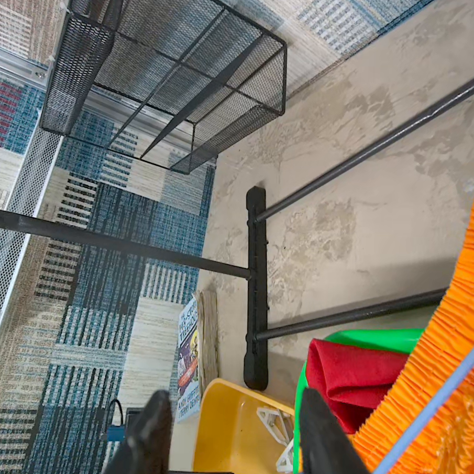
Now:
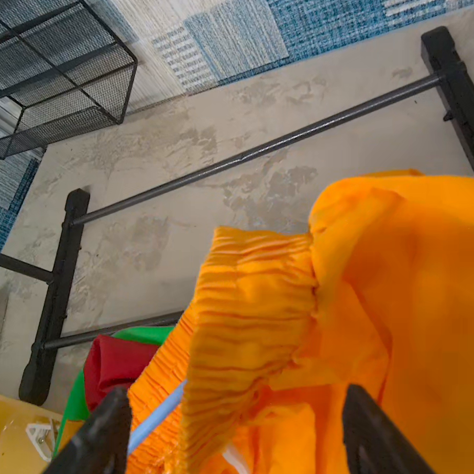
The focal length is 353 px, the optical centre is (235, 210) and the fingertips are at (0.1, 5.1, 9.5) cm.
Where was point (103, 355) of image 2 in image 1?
[323, 360]
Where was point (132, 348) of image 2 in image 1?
[353, 354]
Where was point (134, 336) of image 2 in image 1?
[352, 340]
